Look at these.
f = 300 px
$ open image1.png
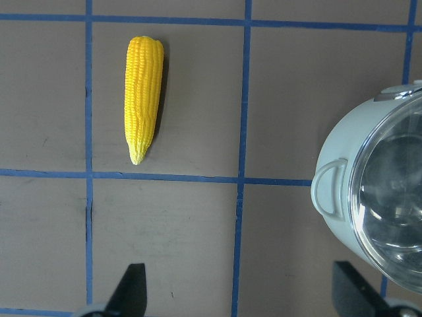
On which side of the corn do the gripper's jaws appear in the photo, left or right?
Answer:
Right
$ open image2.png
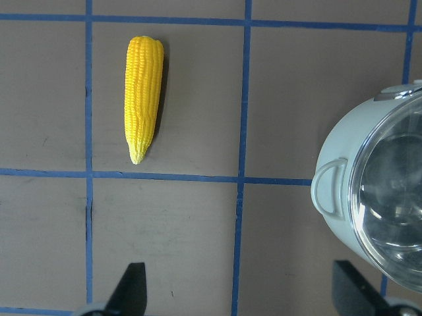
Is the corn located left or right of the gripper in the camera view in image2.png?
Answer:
Left
